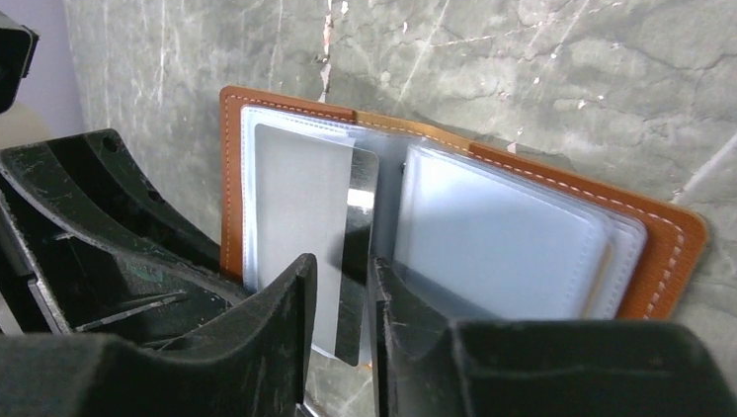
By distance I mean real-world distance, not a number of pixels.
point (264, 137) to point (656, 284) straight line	0.126 m
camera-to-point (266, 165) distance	0.160 m
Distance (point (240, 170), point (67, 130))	0.517 m
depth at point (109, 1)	0.355 m
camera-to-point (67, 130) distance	0.547 m
